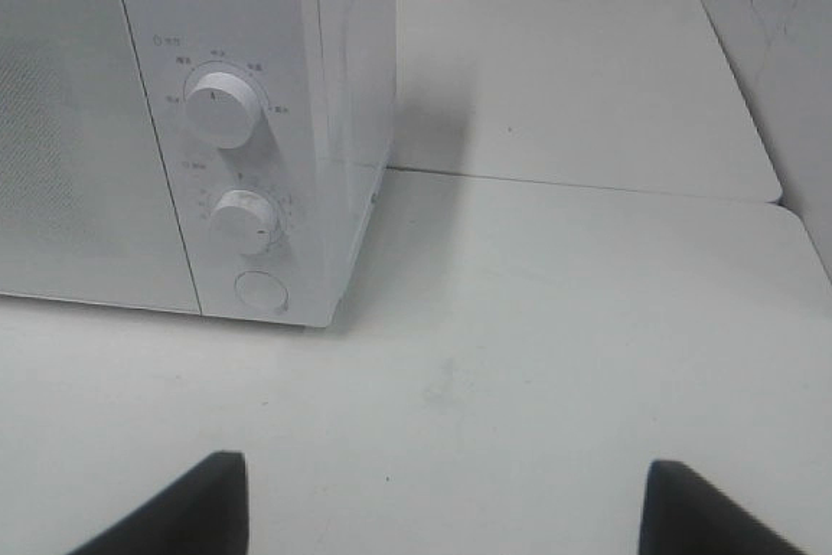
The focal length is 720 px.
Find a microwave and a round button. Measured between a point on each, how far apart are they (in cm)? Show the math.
Microwave: pixel (191, 150), depth ≈ 42.3 cm
Round button: pixel (224, 111), depth ≈ 38.7 cm
Offset in the image plane ≈ 3.3 cm
Depth offset = 42.3 - 38.7 = 3.6 cm
Straight-line distance = √(offset in the image plane² + depth offset²) = √(3.3² + 3.6²) = 4.9 cm
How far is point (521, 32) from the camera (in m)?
0.929
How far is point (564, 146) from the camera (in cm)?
73.2
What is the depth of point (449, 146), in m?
0.722
